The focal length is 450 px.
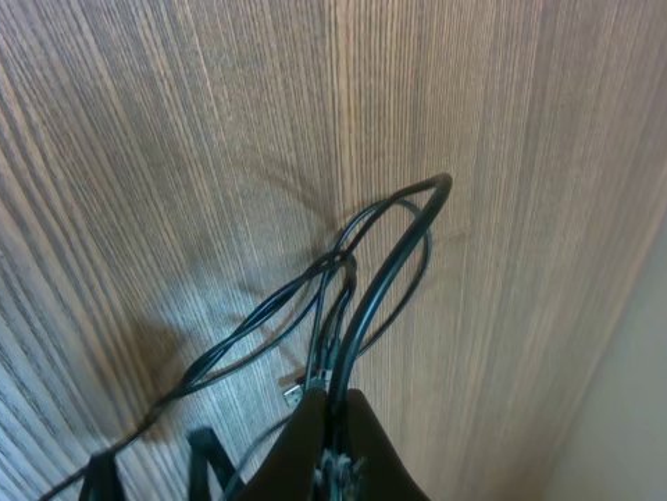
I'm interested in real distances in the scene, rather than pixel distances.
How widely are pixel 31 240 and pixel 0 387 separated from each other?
0.259ft

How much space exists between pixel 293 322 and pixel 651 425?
553 millimetres

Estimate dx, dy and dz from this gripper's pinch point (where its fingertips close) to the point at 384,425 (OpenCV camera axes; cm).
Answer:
(4.5, 12.1, 30.2)

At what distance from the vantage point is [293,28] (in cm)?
18.9

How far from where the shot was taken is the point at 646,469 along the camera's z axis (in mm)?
598

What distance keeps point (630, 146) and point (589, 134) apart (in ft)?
0.208

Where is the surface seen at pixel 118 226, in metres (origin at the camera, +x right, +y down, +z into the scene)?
(-0.093, -0.011, 0.196)

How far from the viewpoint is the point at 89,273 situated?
20.0cm

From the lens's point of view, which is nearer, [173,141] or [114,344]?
[173,141]

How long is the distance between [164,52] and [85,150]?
0.049 metres

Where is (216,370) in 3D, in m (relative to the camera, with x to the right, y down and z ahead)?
(-0.069, 0.071, 0.266)

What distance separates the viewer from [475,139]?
0.274m

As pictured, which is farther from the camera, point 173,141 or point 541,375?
point 541,375

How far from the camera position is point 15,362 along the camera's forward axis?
0.205 m

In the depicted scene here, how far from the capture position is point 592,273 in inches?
17.53

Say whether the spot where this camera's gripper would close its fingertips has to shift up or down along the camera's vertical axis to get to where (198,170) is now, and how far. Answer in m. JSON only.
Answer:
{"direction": "up", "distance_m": 0.069}

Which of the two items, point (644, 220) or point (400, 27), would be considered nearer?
point (400, 27)

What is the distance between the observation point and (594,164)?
0.350m

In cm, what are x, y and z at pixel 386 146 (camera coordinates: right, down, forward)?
(2.9, -5.6, 24.4)

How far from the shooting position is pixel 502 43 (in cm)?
24.6

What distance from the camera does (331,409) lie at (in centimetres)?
8.7

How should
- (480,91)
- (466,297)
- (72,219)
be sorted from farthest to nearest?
1. (466,297)
2. (480,91)
3. (72,219)

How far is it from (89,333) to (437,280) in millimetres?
223

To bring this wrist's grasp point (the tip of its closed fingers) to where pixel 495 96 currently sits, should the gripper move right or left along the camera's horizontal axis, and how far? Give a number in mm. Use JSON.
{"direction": "right", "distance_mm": 95}

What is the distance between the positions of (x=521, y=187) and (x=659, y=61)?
5.45 inches

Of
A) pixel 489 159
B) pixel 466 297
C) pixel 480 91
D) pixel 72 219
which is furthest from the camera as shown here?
pixel 466 297

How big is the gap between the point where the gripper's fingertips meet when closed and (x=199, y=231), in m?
0.143
